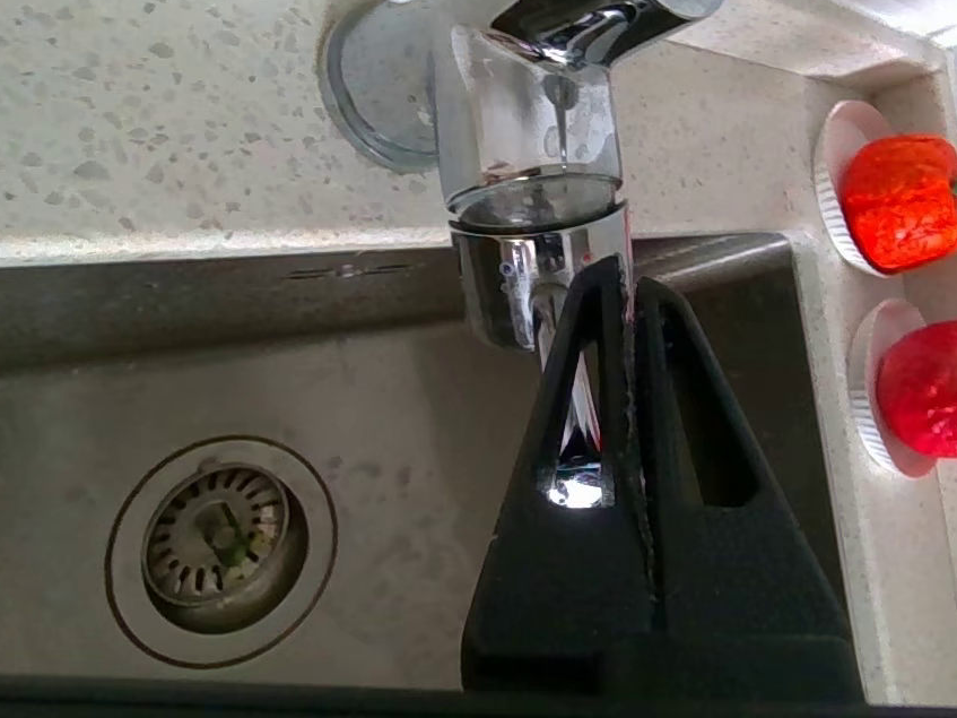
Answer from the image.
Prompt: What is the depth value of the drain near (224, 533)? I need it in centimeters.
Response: Around 39.4cm

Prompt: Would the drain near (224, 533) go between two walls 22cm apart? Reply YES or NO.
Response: YES

